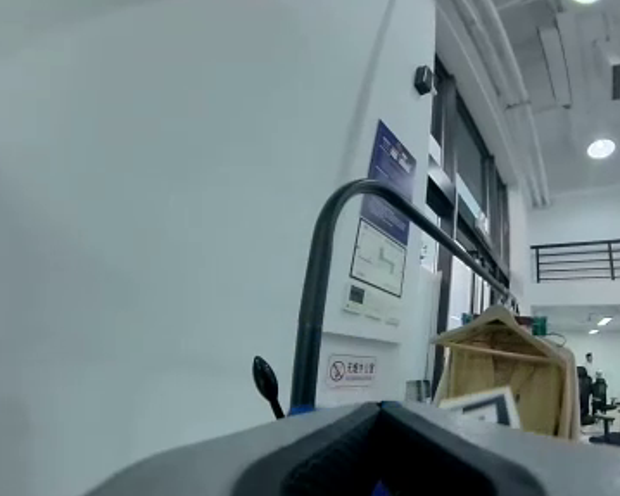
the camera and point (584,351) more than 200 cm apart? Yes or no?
yes

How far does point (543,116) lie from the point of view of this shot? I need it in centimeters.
approx. 302.6 cm

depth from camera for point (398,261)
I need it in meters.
approx. 0.967 m

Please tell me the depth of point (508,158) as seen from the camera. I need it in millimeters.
approx. 3410 mm

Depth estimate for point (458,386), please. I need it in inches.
approx. 32.4 in

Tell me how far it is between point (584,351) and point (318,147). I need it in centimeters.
approx. 691.0 cm

